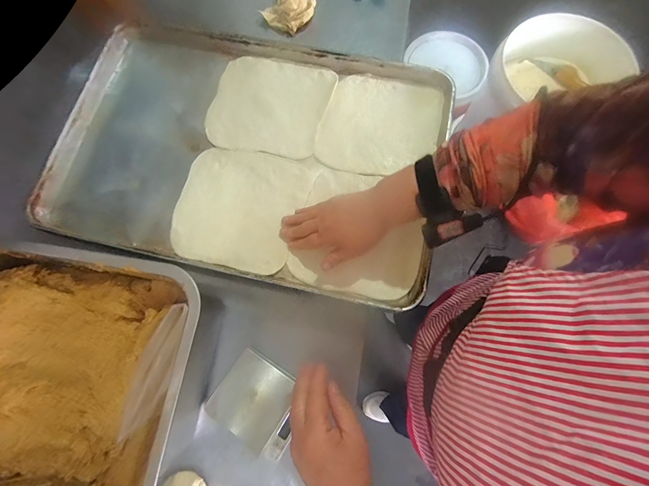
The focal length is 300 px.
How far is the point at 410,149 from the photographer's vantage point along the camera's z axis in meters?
0.49

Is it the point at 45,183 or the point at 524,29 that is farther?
the point at 524,29

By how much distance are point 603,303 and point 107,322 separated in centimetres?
51.3

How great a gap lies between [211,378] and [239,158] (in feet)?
1.12

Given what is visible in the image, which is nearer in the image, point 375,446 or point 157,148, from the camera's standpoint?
point 157,148

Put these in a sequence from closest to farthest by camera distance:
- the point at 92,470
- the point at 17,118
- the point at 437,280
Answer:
the point at 92,470, the point at 17,118, the point at 437,280

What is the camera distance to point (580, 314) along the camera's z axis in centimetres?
18.4

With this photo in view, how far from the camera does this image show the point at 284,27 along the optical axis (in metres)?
0.60

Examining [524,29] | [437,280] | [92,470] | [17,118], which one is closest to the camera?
[92,470]

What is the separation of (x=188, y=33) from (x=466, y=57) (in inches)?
40.69

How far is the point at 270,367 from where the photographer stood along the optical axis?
1.432ft

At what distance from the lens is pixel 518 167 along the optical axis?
30.0 centimetres

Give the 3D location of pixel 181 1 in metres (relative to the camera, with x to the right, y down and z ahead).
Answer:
(-0.341, -0.577, 0.725)

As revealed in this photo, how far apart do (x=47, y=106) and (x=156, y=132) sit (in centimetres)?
31.7

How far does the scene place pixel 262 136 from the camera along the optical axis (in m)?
0.50

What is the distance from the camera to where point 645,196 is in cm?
21.1

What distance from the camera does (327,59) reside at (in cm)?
52.5

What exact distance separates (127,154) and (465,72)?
1212 mm

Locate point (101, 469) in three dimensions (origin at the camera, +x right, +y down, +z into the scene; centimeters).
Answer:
(-25.8, 26.3, 35.2)

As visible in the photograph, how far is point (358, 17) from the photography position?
616 millimetres

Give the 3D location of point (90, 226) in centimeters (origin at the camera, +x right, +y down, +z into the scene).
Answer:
(-36.0, -2.6, 46.7)

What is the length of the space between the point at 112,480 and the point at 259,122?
512mm

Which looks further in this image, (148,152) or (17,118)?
(17,118)
